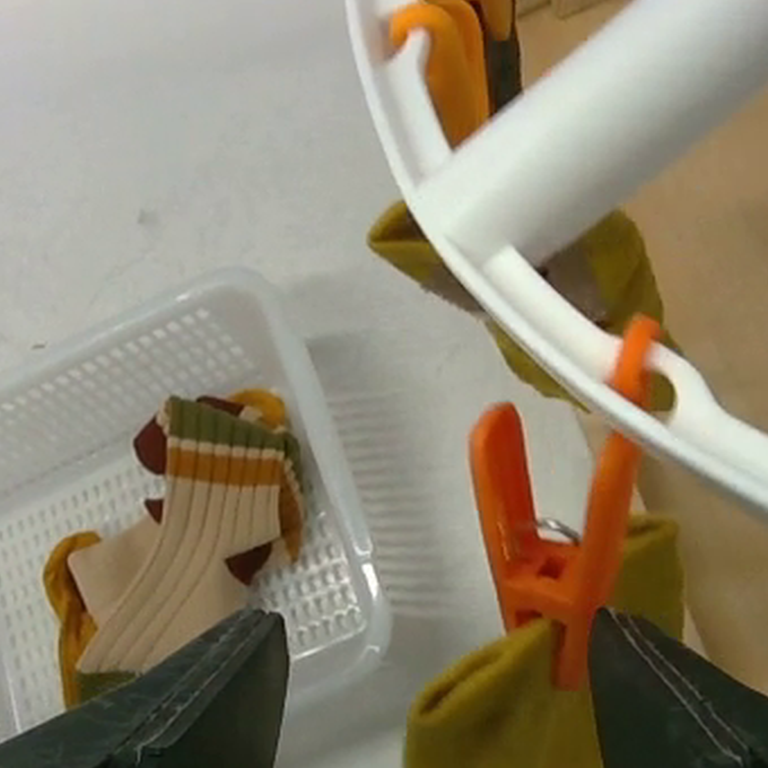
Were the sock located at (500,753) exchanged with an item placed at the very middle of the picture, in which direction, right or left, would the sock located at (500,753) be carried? left
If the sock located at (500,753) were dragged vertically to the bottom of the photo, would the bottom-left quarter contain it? no
